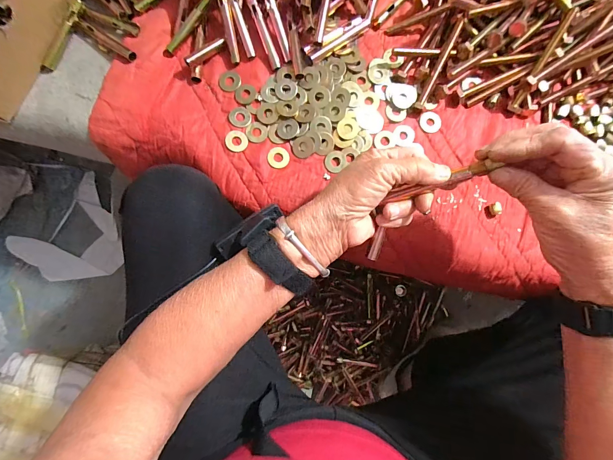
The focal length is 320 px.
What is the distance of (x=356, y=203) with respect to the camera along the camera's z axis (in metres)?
0.26

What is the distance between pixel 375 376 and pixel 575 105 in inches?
23.20

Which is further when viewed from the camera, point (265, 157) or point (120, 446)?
point (265, 157)

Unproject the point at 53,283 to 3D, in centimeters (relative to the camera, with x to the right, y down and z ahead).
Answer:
(-59.7, 12.7, 75.2)

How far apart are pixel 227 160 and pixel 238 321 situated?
183mm

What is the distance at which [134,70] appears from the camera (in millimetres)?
378

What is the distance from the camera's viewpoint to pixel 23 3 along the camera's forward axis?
34.1cm

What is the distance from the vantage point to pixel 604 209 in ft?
0.71

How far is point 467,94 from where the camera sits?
1.219ft

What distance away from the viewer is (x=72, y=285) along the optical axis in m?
0.77

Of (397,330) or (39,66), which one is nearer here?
(39,66)

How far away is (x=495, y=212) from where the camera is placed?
0.36m

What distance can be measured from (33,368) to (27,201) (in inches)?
18.00

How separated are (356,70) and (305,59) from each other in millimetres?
60

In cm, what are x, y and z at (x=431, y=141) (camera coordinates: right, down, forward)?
(14.6, -10.3, 37.0)

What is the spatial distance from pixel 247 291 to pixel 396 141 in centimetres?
24.1

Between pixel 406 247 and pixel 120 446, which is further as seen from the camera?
pixel 406 247

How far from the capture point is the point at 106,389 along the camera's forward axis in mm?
229

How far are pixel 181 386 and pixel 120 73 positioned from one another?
356mm

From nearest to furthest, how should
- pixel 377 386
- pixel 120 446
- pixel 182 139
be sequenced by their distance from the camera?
pixel 120 446
pixel 182 139
pixel 377 386

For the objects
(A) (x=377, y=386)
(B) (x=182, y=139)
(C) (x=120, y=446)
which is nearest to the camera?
(C) (x=120, y=446)

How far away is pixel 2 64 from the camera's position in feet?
1.15

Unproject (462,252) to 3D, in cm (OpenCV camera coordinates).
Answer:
(17.7, 2.5, 35.7)
